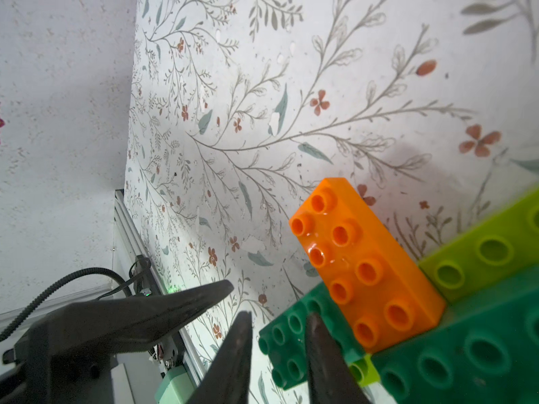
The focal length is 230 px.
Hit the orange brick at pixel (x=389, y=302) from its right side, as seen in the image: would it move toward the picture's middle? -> yes
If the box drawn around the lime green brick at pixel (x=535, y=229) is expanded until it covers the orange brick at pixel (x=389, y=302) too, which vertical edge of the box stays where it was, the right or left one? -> right
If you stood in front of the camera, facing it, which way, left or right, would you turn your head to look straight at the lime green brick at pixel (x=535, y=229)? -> left
